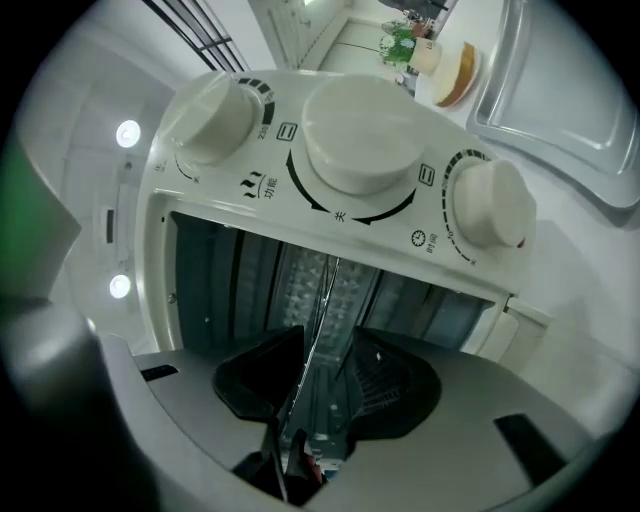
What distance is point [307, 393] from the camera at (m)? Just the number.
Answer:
0.246
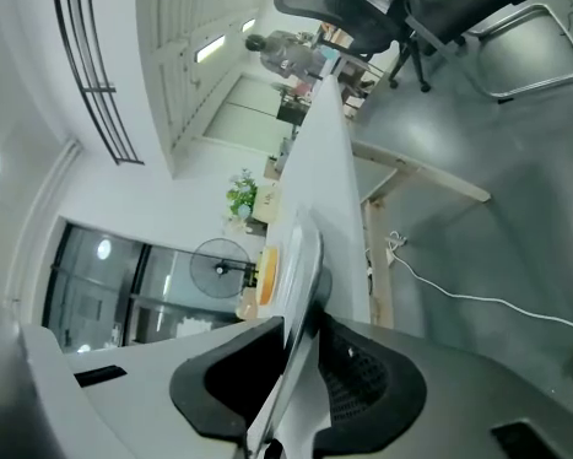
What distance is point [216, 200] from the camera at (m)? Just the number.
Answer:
3.136
